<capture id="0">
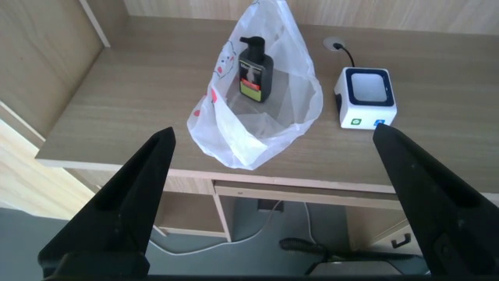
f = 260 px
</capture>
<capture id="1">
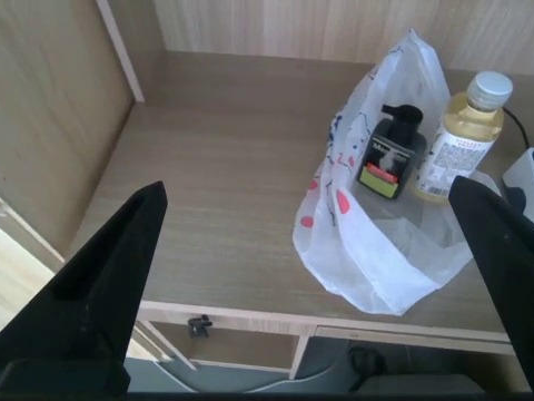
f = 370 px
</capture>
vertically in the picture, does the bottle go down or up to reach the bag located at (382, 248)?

down

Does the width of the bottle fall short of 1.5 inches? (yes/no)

no

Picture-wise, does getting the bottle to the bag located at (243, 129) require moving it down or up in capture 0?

down

